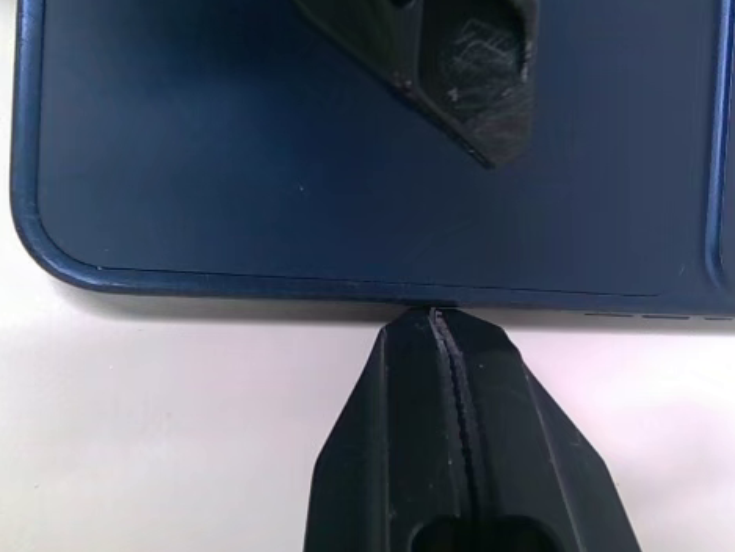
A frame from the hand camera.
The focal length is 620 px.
<question>What's the depth to the spot at pixel x=210, y=427 in m? Leave out the unit.</question>
<answer>0.103</answer>
<question>For this image, determine the depth of the spot at pixel x=113, y=141. (Unit: m) Leave out the unit.</question>
<answer>0.087</answer>
<question>Is the spot at pixel x=170, y=145 farther from the camera than the spot at pixel x=492, y=455? True or false?</question>
<answer>True.</answer>
<question>the camera and the spot at pixel x=7, y=475 less than 0.054 m apart? True or false?</question>
<answer>False.</answer>
<question>farther from camera: the spot at pixel x=188, y=325 or the spot at pixel x=28, y=7?</question>
<answer>spot at pixel x=188, y=325</answer>
<question>Estimate the distance that separates the spot at pixel x=113, y=141 and the spot at pixel x=170, y=145. (Unit: m) Leave out the unit.</question>
<answer>0.008</answer>
